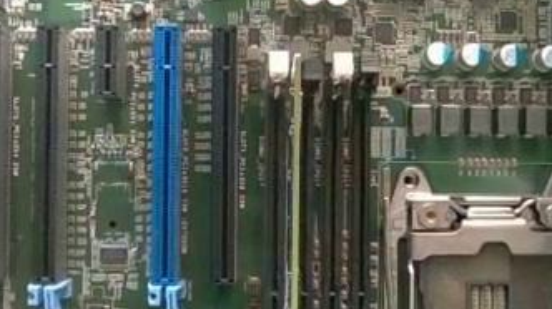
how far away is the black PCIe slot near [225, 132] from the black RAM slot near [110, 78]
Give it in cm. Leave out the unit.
4.4
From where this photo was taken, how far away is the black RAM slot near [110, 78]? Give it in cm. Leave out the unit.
23.0
